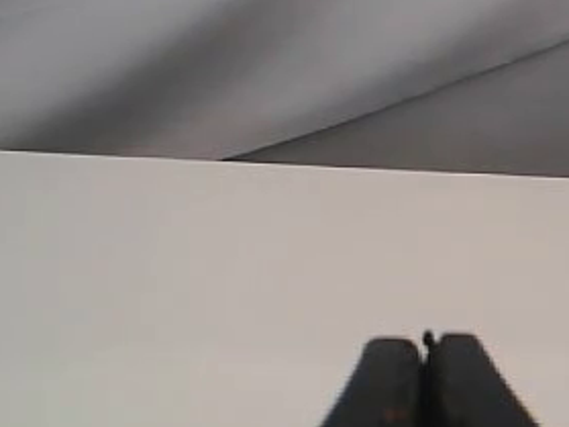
depth at pixel 3,113 (mm): 1008
distance camera to pixel 545,76 (mm): 998
sensor-to-pixel 284,41 distance (mm): 973
pixel 510,313 observed depth (mm): 556
closer to camera (pixel 470,76 vs pixel 60,317): pixel 60,317
